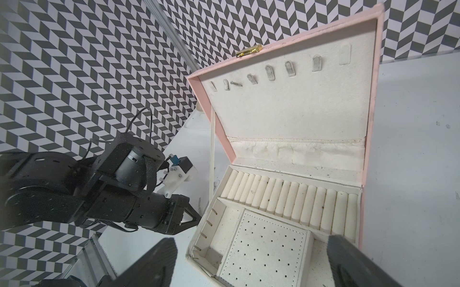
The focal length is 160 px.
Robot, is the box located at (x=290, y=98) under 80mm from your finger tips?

No.

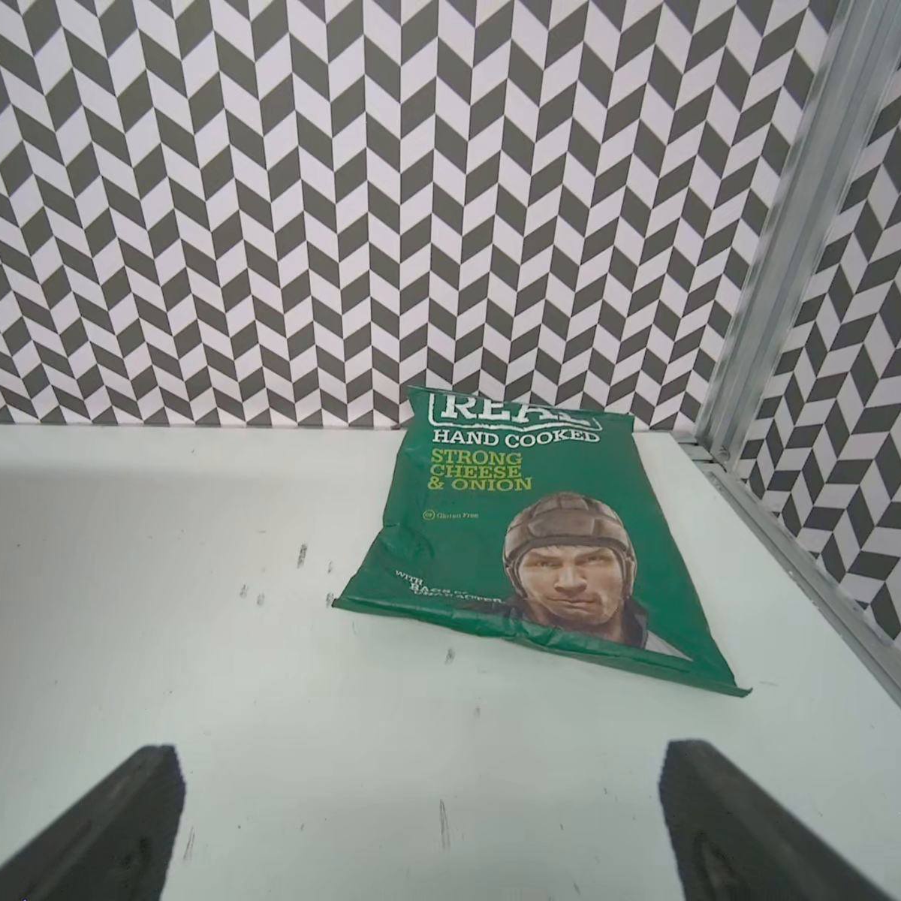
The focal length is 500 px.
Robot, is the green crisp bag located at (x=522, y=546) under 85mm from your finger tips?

No.

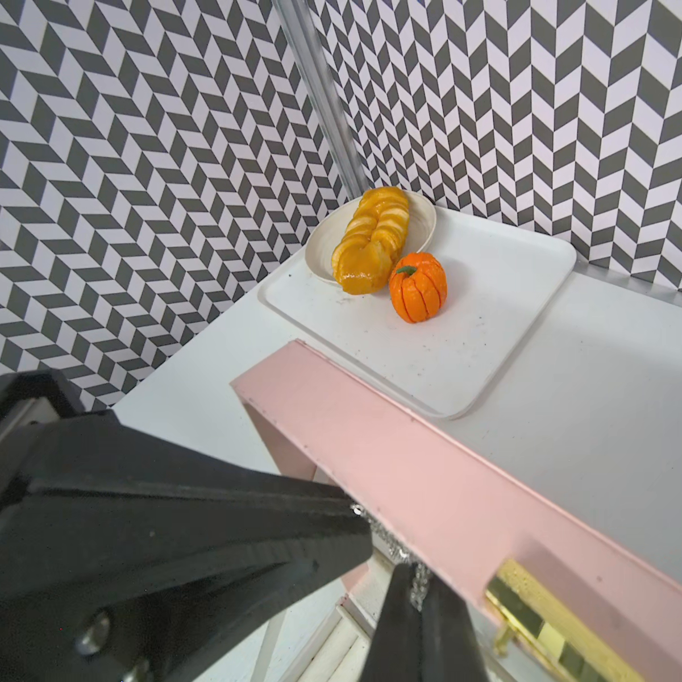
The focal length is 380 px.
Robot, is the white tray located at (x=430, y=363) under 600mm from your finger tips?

Yes.

